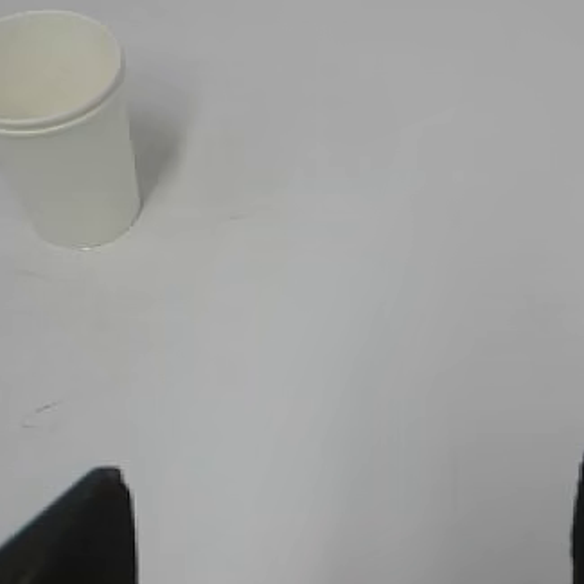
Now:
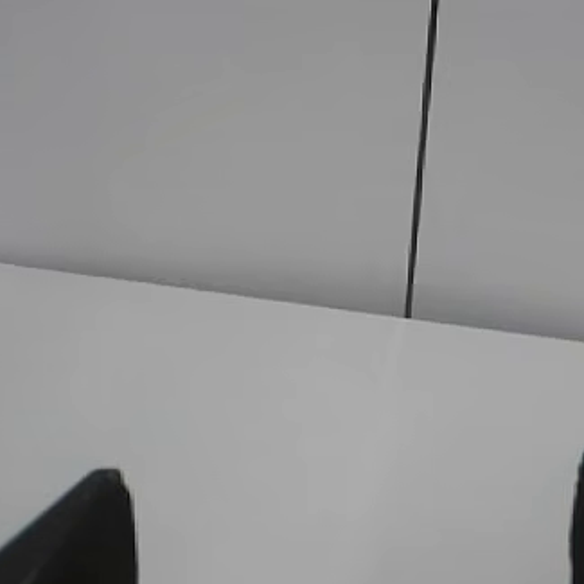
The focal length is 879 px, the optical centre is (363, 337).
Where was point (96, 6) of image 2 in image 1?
out of view
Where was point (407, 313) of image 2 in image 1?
out of view
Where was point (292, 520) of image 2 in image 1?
[242, 7]
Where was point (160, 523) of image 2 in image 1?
[143, 14]
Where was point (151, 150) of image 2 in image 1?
out of view
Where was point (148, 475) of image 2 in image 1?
out of view
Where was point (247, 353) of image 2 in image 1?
out of view
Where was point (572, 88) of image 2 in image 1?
out of view
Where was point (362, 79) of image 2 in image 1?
out of view
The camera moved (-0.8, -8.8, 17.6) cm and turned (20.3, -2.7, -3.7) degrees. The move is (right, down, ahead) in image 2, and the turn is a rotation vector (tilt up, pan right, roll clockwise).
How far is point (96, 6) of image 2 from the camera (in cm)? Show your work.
Same point in image 1: out of view, so can't triangulate
Depth ≈ 48.7 cm
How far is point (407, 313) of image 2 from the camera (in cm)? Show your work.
Same point in image 1: out of view, so can't triangulate
Depth ≈ 58.1 cm
